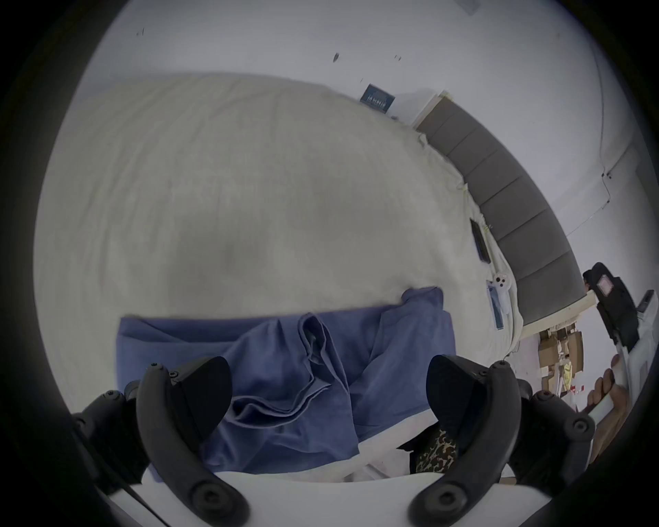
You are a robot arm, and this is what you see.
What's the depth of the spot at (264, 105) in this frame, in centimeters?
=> 36.6 cm.
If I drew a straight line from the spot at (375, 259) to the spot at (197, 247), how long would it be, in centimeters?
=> 24.1 cm.
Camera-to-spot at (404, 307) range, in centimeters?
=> 24.5 cm.
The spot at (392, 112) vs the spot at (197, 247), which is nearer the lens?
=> The spot at (197, 247).
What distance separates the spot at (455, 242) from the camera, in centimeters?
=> 44.0 cm.
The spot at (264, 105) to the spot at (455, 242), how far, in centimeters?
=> 60.8 cm.
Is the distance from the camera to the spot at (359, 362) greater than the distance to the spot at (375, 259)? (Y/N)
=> N.
